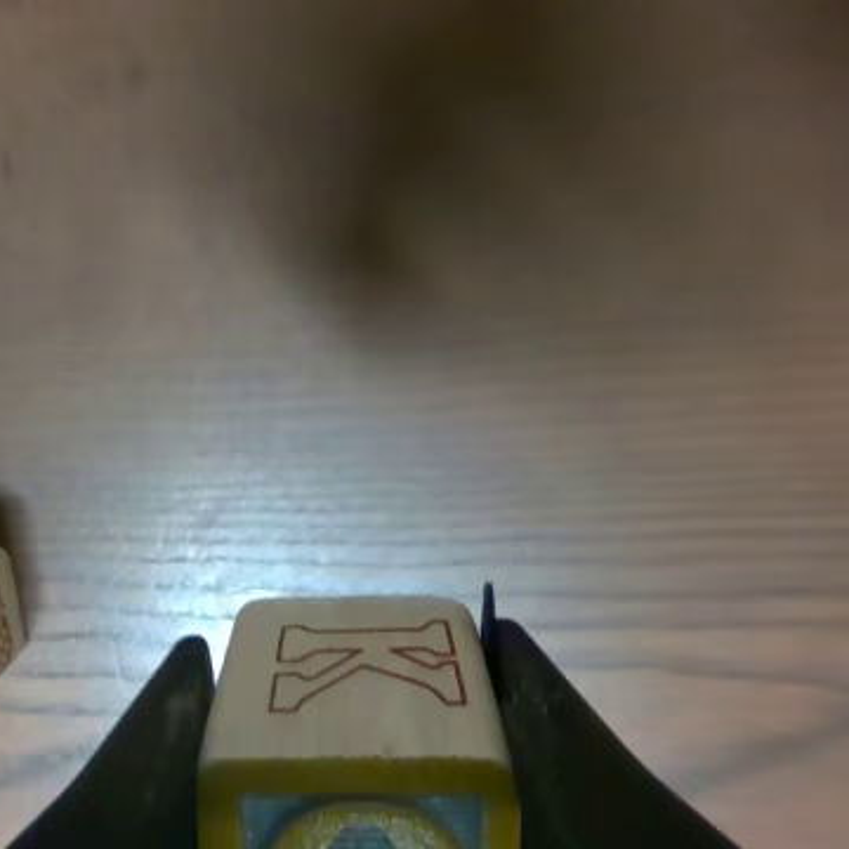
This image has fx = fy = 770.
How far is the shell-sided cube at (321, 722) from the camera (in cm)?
7.4
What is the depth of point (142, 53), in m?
0.17
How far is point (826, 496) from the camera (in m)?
0.18
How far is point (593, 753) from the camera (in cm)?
6.3
